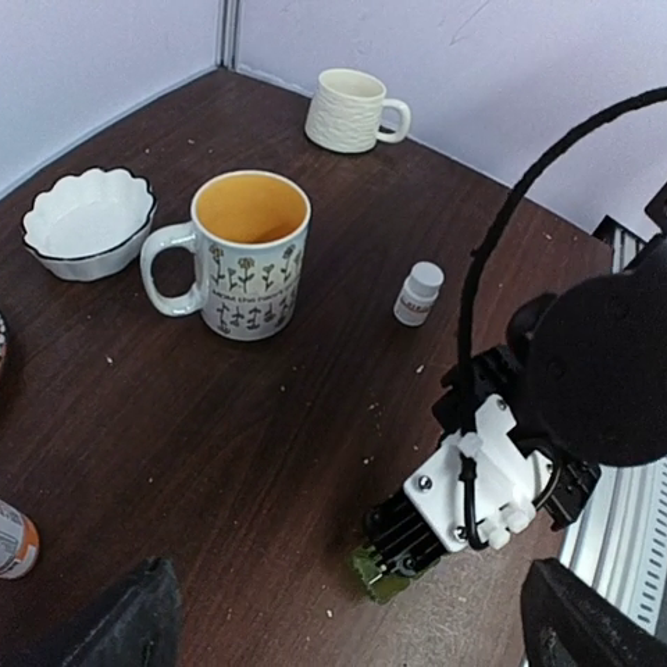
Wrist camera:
### If a person looks straight into the lens, is the patterned mug at pixel [249, 249] on their left side relative to the small white bottle at pixel [418, 293]?
No.

### To slide the patterned mug at pixel [249, 249] horizontally in the image until it touches the cream mug at pixel [353, 109], which way does the patterned mug at pixel [249, 249] move, right or left?
Right.

